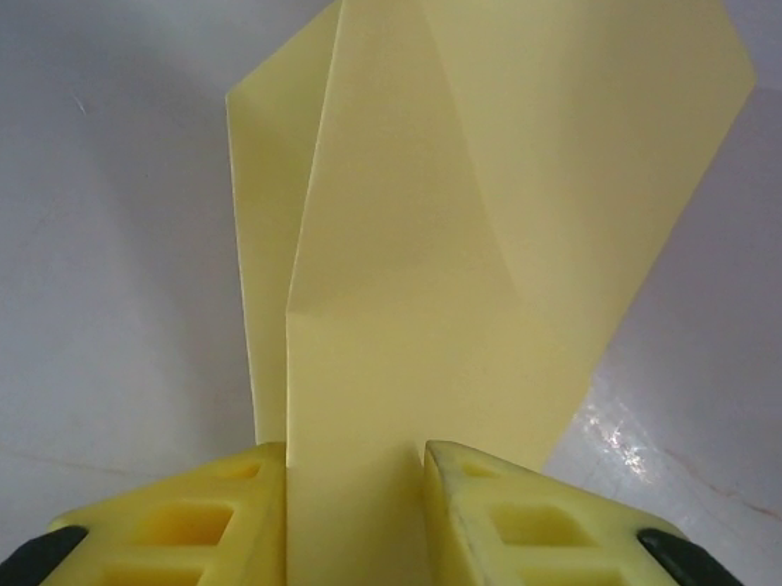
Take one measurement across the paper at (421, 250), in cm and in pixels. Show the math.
True size ≈ 8.0 cm
Endpoints: (277, 204), (620, 315)
Size in pixels = √((620 - 277)² + (315 - 204)²) = 361 px
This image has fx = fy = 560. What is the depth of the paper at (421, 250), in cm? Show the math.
Distance = focal length × true size / size in pixels = 560 × 8.0 / 361 = 12.4 cm
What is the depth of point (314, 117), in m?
0.122
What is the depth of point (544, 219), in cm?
12.7
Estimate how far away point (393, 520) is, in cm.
9.5
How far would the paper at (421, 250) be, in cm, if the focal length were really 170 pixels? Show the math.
Distance = focal length × true size / size in pixels = 170 × 8.0 / 361 = 3.8 cm
